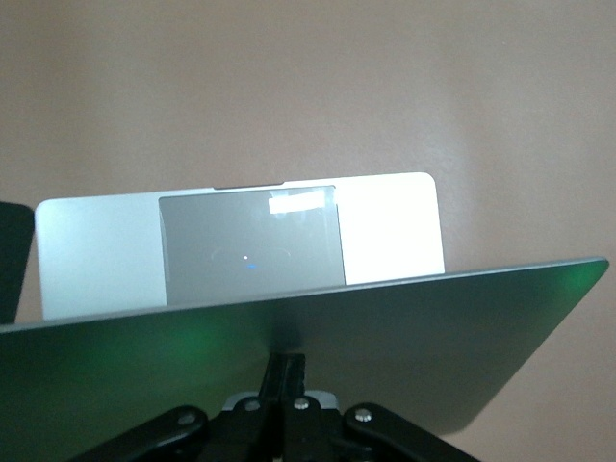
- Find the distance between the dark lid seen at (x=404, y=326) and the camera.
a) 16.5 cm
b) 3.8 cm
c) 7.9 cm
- a
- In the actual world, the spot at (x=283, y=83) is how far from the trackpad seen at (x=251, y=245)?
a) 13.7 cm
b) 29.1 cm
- a
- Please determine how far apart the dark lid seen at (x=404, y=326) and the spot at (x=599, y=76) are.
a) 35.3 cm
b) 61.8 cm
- a
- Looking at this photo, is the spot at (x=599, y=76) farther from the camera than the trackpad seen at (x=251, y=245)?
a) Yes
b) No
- a
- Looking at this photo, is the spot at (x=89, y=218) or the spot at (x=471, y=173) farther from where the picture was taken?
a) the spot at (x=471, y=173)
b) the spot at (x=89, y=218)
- a
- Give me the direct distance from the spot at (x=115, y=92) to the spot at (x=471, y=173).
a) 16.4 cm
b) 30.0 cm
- b
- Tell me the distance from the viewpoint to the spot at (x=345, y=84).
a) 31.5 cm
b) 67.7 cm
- a
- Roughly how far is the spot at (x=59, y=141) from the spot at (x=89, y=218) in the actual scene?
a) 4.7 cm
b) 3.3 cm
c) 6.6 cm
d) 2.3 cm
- c
